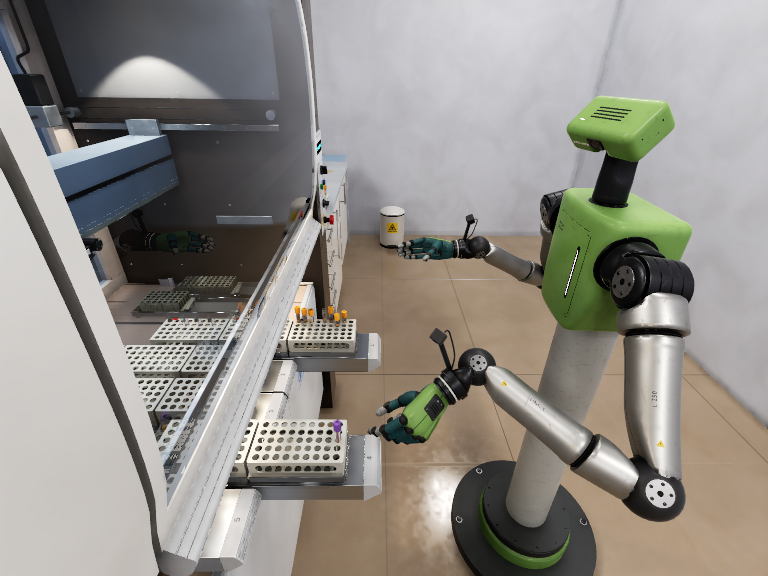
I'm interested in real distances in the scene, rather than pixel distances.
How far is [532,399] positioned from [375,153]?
3.471 m

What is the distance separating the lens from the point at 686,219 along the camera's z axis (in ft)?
8.179

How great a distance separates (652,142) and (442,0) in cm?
325.2

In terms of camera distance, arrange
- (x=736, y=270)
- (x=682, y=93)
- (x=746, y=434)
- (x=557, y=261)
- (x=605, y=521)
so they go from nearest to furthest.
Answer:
(x=557, y=261) < (x=605, y=521) < (x=746, y=434) < (x=736, y=270) < (x=682, y=93)

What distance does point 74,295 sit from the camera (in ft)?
0.920

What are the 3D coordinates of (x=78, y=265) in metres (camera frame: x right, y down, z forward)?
(-0.226, -0.017, 0.281)

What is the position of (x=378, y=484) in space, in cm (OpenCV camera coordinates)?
(-1.2, 41.4, 80.1)

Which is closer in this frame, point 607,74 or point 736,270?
point 736,270

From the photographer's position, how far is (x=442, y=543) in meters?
1.469

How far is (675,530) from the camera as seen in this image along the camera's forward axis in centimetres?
152.2

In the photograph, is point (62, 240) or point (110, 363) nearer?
point (62, 240)

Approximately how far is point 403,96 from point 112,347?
12.170 ft

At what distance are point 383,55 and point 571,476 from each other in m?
3.446

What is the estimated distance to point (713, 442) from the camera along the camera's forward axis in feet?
6.197

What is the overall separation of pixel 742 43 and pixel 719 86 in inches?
8.54

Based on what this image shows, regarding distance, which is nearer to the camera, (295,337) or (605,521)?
(295,337)

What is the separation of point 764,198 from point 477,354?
7.521ft

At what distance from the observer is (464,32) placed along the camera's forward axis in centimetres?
328.2

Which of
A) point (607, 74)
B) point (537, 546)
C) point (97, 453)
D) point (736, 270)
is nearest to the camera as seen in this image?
point (97, 453)

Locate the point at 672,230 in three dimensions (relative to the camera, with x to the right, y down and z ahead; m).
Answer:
(0.568, -0.113, 0.749)

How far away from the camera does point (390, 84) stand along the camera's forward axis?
3473mm

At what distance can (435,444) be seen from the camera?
73.12 inches

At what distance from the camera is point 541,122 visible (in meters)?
3.648
